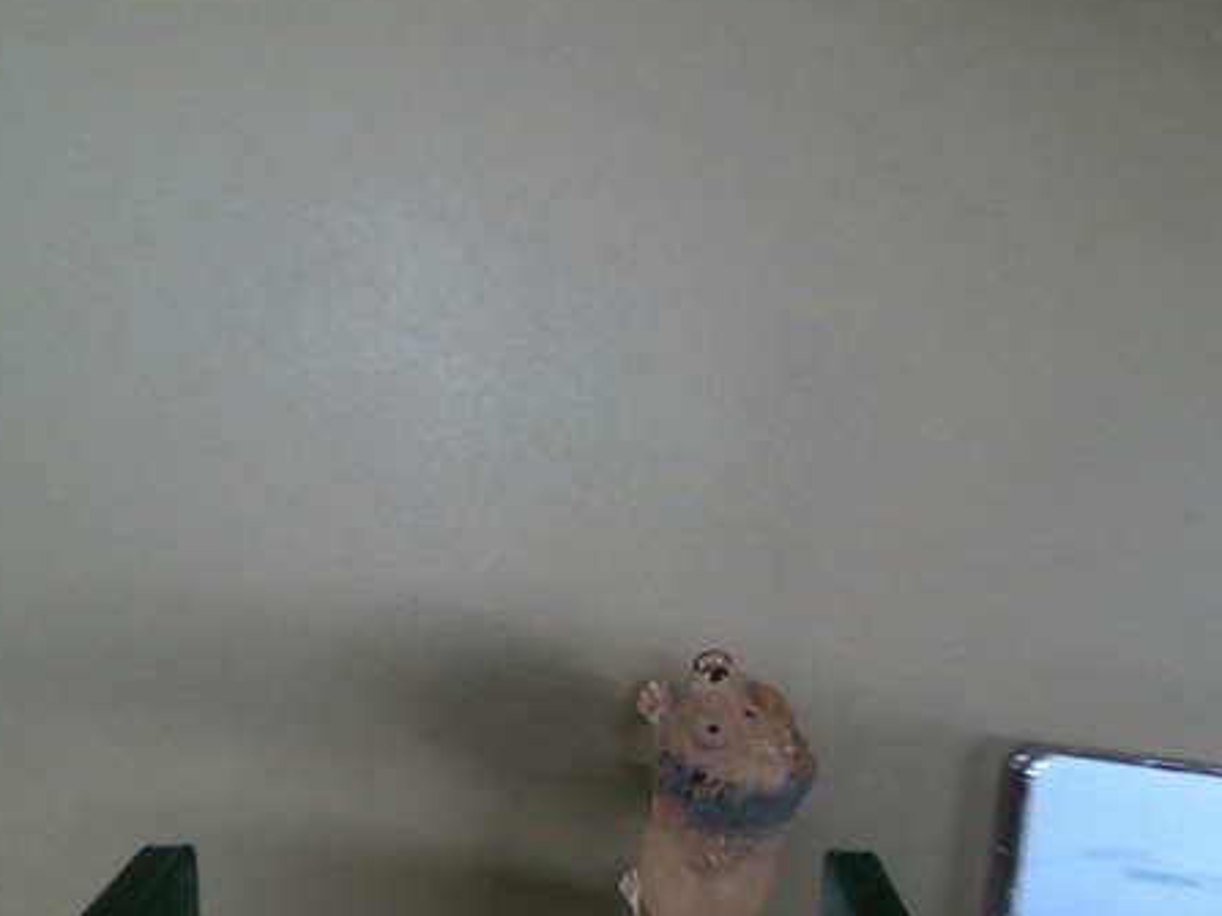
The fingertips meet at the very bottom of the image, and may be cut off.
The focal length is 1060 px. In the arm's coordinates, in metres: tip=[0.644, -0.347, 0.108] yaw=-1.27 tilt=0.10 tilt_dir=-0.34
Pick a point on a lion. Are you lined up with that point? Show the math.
Lion: pixel (709, 903)
Where the gripper would land: (516, 707)
Gap right in the image ≈ 0.044 m
Gap up in the image ≈ -0.037 m
Image right, in the arm's axes = (cos(yaw), sin(yaw)) = (cos(-1.27), sin(-1.27)) = (0.296, -0.955)
Image up, in the arm's axes = (-sin(yaw), cos(yaw)) = (0.955, 0.296)
Move = gap right * image right + gap up * image up = 0.044 * (0.296, -0.955) + (-0.037) * (0.955, 0.296) = (-0.022, -0.053) m
Target = tip + move = (0.644, -0.347) + (-0.022, -0.053) = (0.622, -0.400) m
Distance to move = sqrt((-0.022)^2 + (-0.053)^2) = 0.057 m
Lined up (within 0.02 m)? 0.057 >= 0.02, so no
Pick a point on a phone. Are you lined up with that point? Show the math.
Phone: pixel (1146, 903)
Where the gripper would land: (516, 707)
Gap right in the image ≈ 0.162 m
Gap up in the image ≈ -0.054 m
Image right, in the arm's axes = (cos(yaw), sin(yaw)) = (cos(-1.27), sin(-1.27)) = (0.296, -0.955)
Image up, in the arm's axes = (-sin(yaw), cos(yaw)) = (0.955, 0.296)
Move = gap right * image right + gap up * image up = 0.162 * (0.296, -0.955) + (-0.054) * (0.955, 0.296) = (-0.004, -0.171) m
Target = tip + move = (0.644, -0.347) + (-0.004, -0.171) = (0.640, -0.518) m
Distance to move = sqrt((-0.004)^2 + (-0.171)^2) = 0.171 m
Lined up (within 0.02 m)? 0.171 >= 0.02, so no
